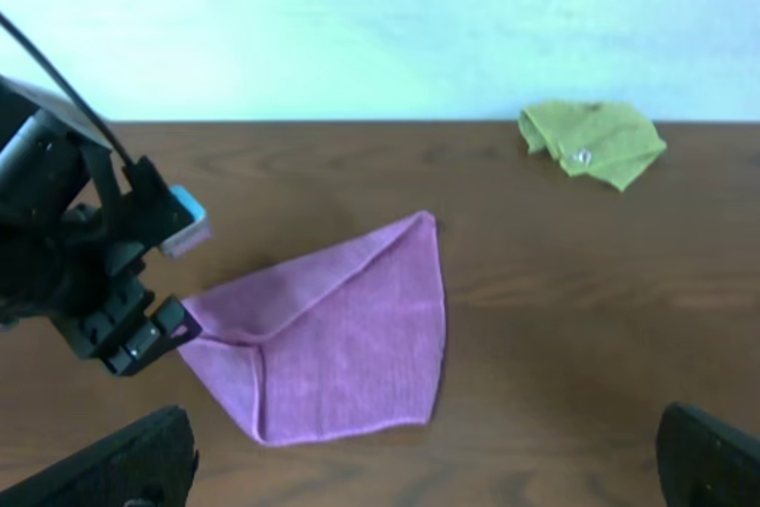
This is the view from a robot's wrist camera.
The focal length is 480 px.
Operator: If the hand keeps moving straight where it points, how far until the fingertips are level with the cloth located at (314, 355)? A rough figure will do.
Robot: 351 millimetres
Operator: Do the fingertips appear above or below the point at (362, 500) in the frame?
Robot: above
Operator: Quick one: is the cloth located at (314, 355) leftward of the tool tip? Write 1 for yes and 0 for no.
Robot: 1
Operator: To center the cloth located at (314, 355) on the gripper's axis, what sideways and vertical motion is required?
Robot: 112 millimetres left and 228 millimetres down
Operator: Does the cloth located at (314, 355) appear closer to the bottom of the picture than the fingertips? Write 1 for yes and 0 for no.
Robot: 0
